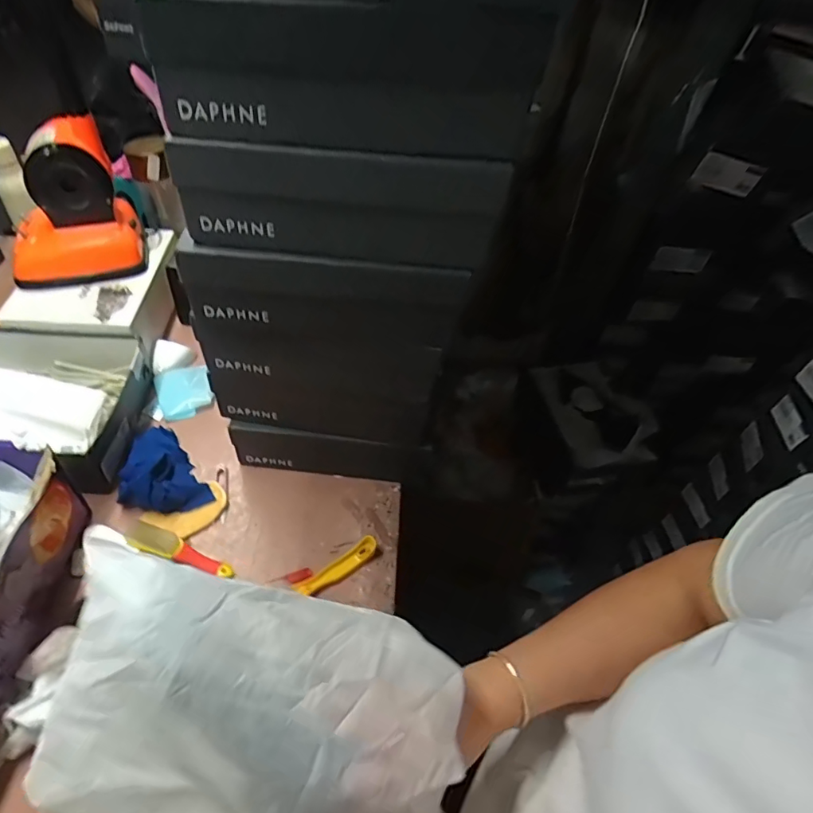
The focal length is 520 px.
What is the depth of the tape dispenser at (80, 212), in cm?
84.4
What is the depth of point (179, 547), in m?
0.694
